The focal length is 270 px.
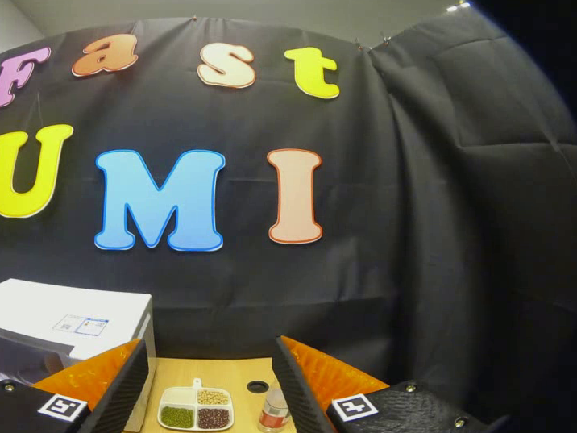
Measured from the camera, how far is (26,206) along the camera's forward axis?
419 mm

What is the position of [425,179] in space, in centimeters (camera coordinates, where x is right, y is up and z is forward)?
(45.0, 13.7, 73.8)

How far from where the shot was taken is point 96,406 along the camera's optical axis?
0.152 ft

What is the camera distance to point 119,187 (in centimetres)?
54.4

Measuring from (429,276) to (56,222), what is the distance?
1079 millimetres

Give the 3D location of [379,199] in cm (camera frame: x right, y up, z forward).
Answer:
(29.6, 6.4, 79.4)

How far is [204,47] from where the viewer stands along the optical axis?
2.167ft

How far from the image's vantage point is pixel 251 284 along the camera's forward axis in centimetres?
64.9

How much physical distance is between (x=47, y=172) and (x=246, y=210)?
574mm

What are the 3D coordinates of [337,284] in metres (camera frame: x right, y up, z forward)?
(0.152, -0.218, 0.728)

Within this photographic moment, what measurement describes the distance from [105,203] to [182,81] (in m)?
0.464

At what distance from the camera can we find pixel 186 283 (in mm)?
591

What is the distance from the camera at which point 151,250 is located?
56.5cm

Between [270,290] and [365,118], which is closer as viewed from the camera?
[270,290]

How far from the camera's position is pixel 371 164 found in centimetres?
79.6

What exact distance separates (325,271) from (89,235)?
65.6 centimetres

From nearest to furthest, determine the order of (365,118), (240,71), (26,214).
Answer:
(26,214)
(240,71)
(365,118)

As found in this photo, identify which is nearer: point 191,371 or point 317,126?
point 191,371

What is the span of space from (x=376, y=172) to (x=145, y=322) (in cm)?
79.4

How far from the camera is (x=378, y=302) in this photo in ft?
2.510

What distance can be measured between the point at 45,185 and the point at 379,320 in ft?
3.671

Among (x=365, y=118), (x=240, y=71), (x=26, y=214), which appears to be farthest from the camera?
(x=365, y=118)

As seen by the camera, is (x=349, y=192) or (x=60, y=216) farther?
(x=349, y=192)
